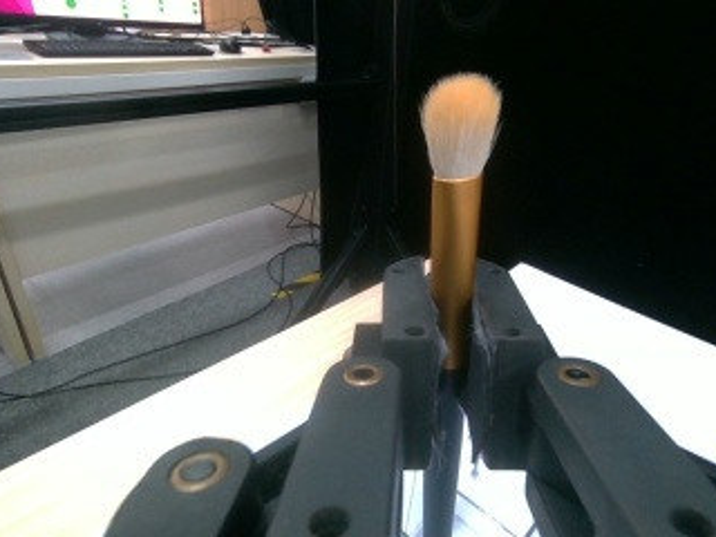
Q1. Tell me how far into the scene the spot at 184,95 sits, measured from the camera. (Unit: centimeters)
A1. 94.4 cm

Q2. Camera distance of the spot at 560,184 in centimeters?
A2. 111.0 cm

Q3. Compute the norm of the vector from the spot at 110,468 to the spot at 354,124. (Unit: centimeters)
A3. 113.1 cm

